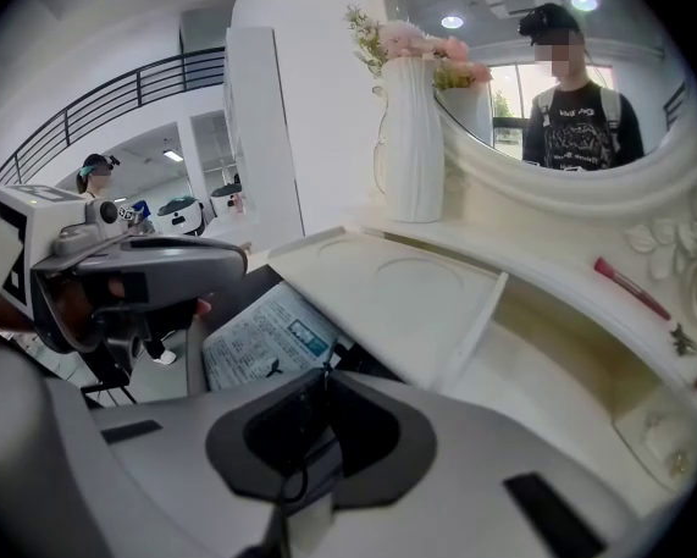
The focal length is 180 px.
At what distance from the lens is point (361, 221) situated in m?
0.312

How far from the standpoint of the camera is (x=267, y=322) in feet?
0.525

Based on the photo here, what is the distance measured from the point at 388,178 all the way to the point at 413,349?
25.2cm

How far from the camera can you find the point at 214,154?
2.210 metres

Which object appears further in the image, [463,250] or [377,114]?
[377,114]

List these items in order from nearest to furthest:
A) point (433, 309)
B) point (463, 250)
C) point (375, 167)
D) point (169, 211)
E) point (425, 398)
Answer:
point (425, 398), point (433, 309), point (463, 250), point (375, 167), point (169, 211)

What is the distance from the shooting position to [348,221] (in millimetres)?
339

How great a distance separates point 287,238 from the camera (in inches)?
42.60

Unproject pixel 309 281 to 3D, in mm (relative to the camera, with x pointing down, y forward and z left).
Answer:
(2, 184, 40)

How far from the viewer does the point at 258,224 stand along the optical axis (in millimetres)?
952

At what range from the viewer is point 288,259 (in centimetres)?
23.2

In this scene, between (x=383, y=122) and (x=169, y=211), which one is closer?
(x=383, y=122)

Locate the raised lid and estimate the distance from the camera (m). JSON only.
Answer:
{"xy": [388, 294], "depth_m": 0.154}

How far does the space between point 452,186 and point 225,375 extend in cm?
39.0

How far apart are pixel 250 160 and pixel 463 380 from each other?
1.133 m

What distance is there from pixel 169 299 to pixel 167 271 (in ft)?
0.059

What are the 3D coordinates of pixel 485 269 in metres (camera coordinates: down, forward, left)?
(-0.011, 0.176, -0.147)

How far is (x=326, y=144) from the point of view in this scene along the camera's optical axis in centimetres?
55.0
